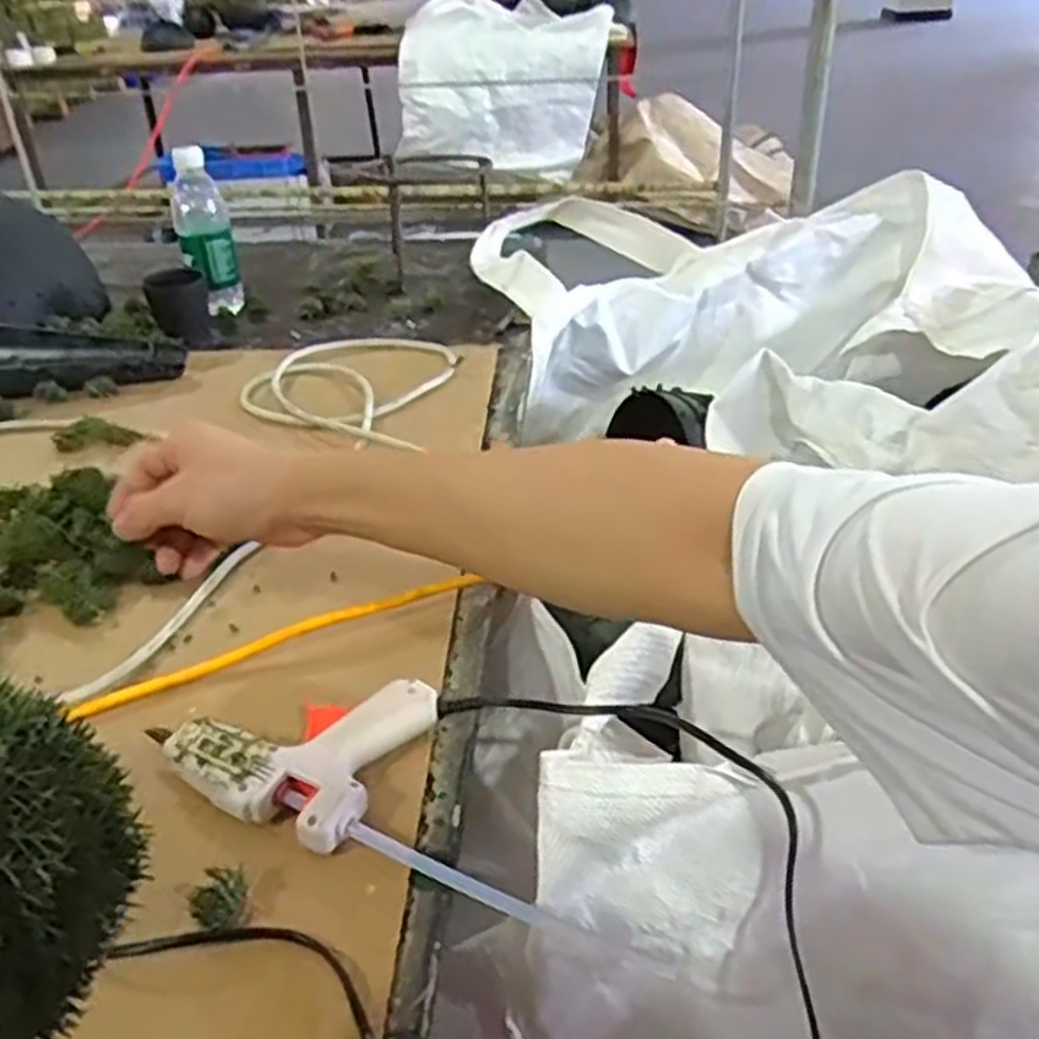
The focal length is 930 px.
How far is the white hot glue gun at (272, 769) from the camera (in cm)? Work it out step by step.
Endpoints: (162, 753), (437, 701)
Physical size ≈ 15.4 cm
Size in pixels = √((437 − 162)² + (753 − 701)²) = 280 px
Depth = focal length × physical size ÷ size in pixels = 930 × 15.4 ÷ 280 = 51.1 cm
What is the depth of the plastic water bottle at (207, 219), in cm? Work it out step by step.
Endpoints: (185, 145), (220, 311)
Physical size ≈ 20.6 cm
Size in pixels = √((220 − 185)² + (311 − 145)²) = 170 px
Depth = focal length × physical size ÷ size in pixels = 930 × 20.6 ÷ 170 = 112.7 cm
